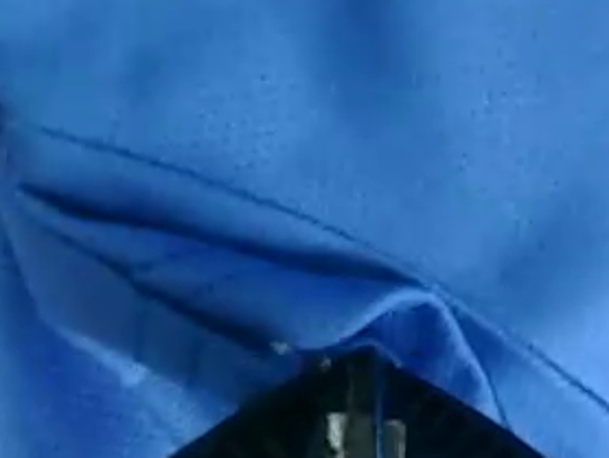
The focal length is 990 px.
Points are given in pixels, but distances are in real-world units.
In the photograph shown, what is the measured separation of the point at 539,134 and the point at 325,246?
0.029 meters

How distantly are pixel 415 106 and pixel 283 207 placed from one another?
0.020m

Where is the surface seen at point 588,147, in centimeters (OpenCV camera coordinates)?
(3.4, -1.0, 11.5)

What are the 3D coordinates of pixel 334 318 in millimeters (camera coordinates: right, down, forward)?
(4, 11, 124)

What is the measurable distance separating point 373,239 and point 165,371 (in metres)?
0.032

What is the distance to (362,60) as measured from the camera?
0.377ft

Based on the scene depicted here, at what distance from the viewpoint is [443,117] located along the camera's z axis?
0.381 ft

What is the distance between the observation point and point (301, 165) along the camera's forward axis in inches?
4.72

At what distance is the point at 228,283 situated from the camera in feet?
0.411

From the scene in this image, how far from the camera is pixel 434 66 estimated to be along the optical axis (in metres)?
0.114

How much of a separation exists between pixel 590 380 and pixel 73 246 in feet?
0.222

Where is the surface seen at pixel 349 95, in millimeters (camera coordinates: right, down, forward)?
(5, -16, 117)

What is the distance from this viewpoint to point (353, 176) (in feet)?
0.393

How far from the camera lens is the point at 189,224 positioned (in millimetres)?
124

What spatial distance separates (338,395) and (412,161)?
1.18 inches

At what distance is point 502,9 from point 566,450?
6.0 cm

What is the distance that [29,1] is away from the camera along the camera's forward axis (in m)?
0.116

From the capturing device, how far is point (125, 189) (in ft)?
0.404
